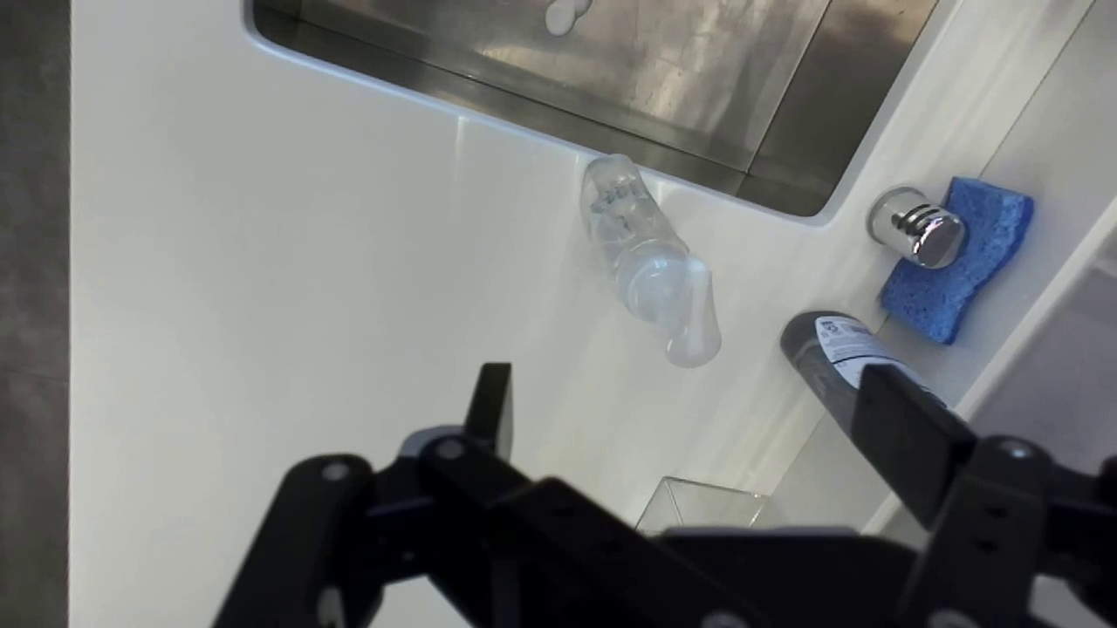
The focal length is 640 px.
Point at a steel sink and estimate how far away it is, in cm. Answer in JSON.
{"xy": [698, 70], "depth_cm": 57.4}
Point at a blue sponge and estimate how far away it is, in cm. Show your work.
Position in the image: (986, 244)
Edges: (910, 328), (1002, 188)
Apparent size = sqrt((1002 - 910)**2 + (328 - 188)**2) = 168 px
True size ~ 11.0 cm
Distance = focal length * true size / apparent size = 640 * 11.0 / 168 = 41.9 cm
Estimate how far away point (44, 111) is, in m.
1.136
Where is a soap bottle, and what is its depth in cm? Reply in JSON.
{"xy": [833, 366], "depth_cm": 44.5}
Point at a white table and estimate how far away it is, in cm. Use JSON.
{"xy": [263, 288], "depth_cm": 44.8}
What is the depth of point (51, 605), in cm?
171.9
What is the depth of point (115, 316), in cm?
44.6
